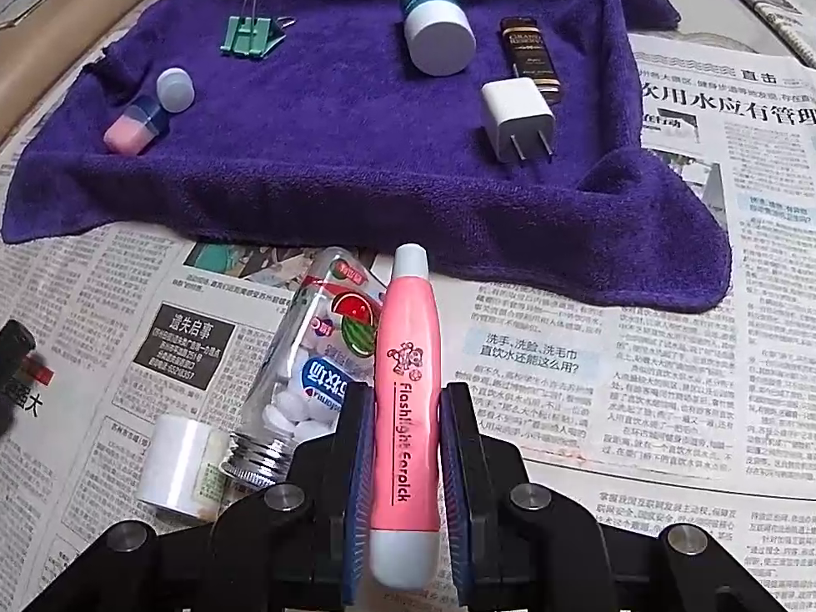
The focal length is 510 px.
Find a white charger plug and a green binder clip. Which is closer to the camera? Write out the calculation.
White charger plug: at (518, 118), depth ≈ 20.4 cm
Green binder clip: at (251, 33), depth ≈ 30.2 cm
Comparison: 20.4 < 30.2
Closer: white charger plug
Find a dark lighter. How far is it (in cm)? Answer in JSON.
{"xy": [528, 58], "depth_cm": 25.3}
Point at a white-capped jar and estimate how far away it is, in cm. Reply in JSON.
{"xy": [434, 25], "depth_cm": 24.0}
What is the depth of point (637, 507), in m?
0.140
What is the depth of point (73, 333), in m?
0.207
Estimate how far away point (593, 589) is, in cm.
5.7
